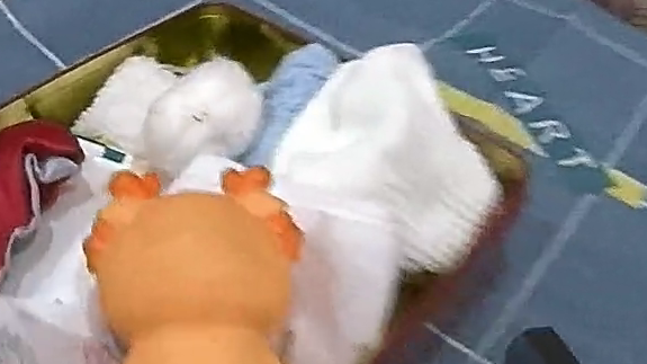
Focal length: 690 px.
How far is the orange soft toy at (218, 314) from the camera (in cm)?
17.7
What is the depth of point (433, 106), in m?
0.244
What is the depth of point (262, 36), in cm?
31.3
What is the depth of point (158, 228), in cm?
17.6
